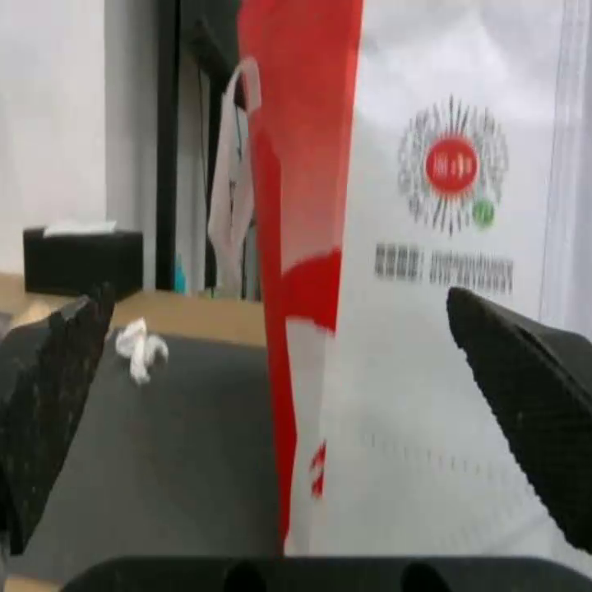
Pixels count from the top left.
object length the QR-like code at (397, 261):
0.8in
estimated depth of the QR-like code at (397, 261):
7.6in
